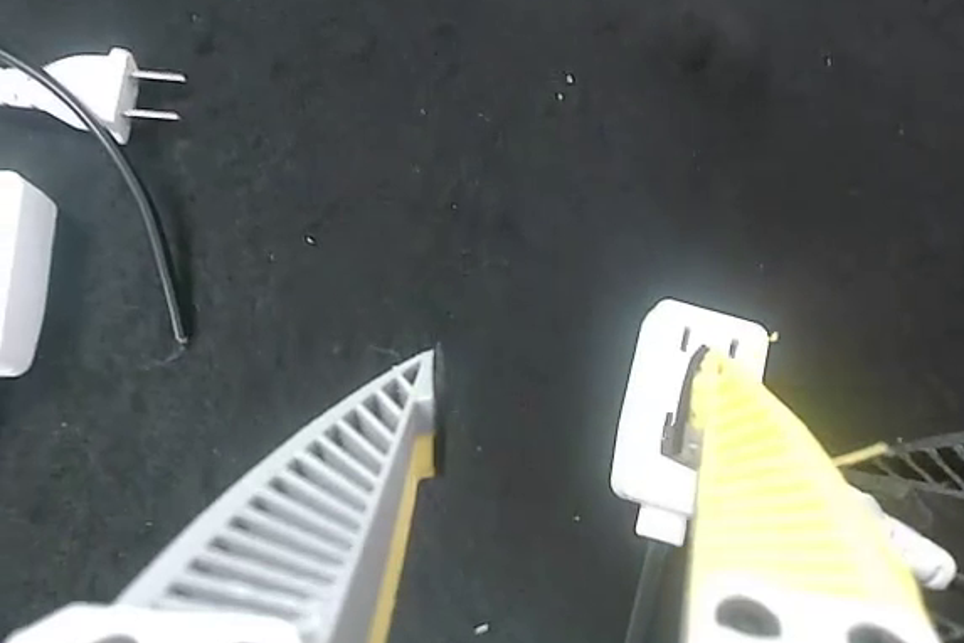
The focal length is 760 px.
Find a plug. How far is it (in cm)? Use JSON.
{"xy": [98, 79], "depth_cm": 20.9}
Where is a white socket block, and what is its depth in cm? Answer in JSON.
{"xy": [27, 211], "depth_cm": 19.1}
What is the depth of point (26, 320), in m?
0.19
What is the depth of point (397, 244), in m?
0.21
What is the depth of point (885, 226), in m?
0.22
